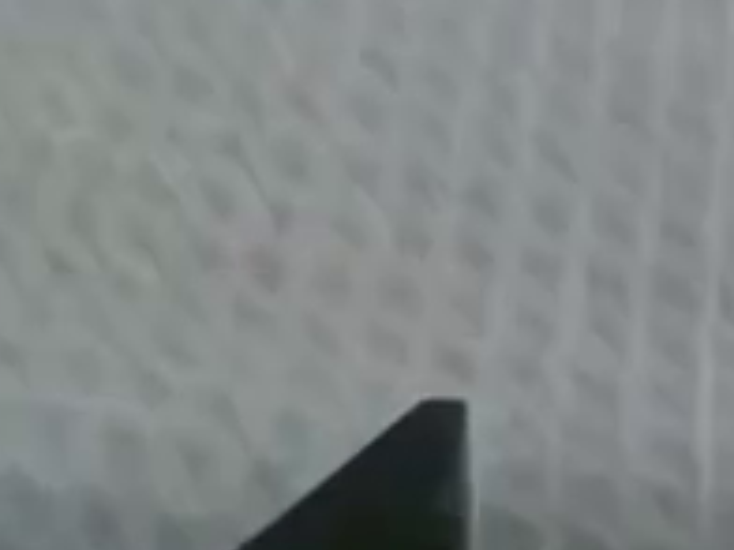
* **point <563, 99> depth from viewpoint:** 15.1 centimeters
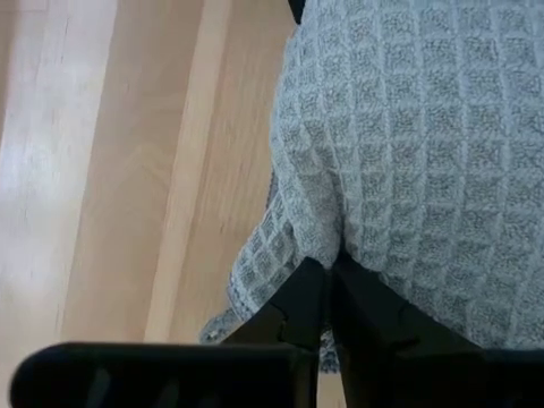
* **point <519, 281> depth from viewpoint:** 8.7 centimeters
